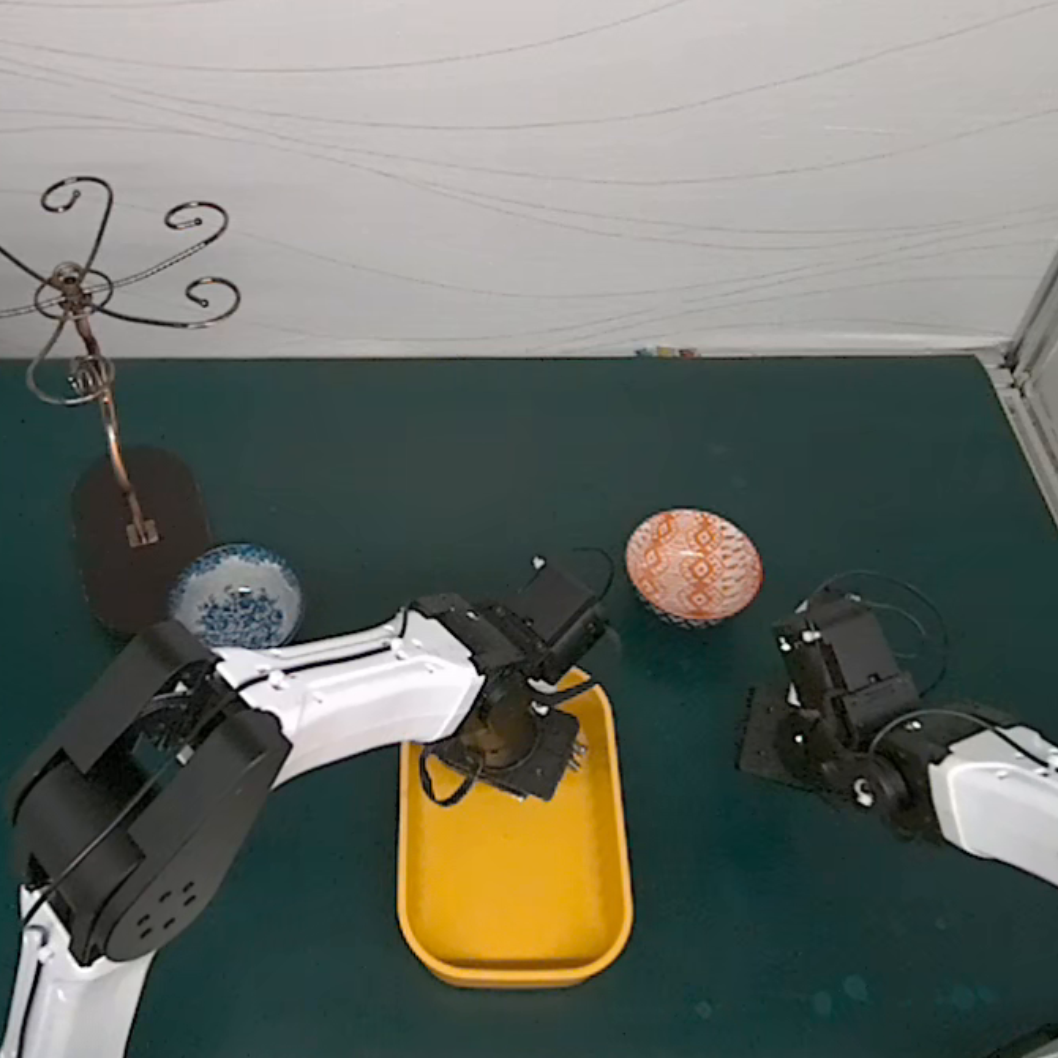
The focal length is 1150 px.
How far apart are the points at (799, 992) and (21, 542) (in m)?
0.764
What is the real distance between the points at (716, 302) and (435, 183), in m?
0.325
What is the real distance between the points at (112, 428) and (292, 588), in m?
0.205
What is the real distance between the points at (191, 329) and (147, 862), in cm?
40.5
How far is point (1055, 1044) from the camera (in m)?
0.662
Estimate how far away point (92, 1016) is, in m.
0.572
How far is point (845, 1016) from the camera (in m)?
0.830
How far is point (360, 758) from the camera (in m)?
0.622
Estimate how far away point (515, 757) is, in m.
0.809
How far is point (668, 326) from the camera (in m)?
1.258
